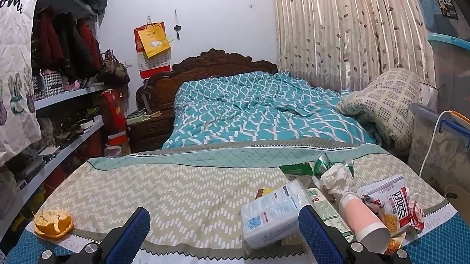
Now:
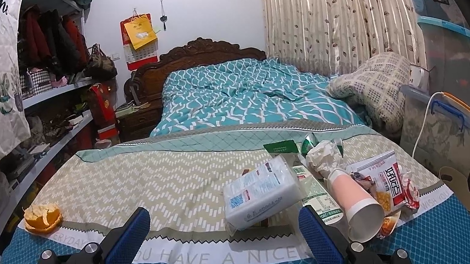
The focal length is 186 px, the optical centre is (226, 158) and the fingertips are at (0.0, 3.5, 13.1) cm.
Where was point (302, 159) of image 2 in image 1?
[315, 181]
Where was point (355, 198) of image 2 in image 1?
[365, 222]
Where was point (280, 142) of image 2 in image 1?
[296, 165]
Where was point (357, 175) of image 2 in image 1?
[366, 198]
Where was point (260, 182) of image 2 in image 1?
[278, 205]
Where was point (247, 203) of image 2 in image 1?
[265, 225]
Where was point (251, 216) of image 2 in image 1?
[268, 236]
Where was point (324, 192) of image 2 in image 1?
[336, 215]
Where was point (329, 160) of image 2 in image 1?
[342, 184]
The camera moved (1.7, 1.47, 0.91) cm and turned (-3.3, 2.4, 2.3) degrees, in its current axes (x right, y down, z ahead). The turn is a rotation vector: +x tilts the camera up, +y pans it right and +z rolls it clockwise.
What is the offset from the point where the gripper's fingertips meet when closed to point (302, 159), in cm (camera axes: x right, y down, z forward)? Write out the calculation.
Same point in image 1: (315, 181)
Lens distortion: small
Corrected for the turn = (315, 181) rotated by (3.3, -2.4, -2.3) degrees = (306, 167)
Shift in y = 167 - 159 = 8 px, too small to triangulate
Estimated depth: about 27.4 cm
Right of the camera: about 11.9 cm
Down from the camera: about 0.1 cm
From the fingertips = (right, down, depth) - fingertips = (11.9, 0.1, 27.4) - (0.0, 3.5, 13.1) = (11.9, -3.4, 14.3) cm
Is that point where the fingertips would close? no
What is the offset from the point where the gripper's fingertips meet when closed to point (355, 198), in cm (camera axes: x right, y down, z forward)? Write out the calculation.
Same point in image 1: (365, 222)
Lens distortion: too large to triangulate
Estimated depth: about 16.3 cm
Right of the camera: about 14.1 cm
Down from the camera: about 4.3 cm
From the fingertips = (right, down, depth) - fingertips = (14.1, 4.3, 16.3) - (0.0, 3.5, 13.1) = (14.1, 0.8, 3.2) cm
Is that point where the fingertips would close? no
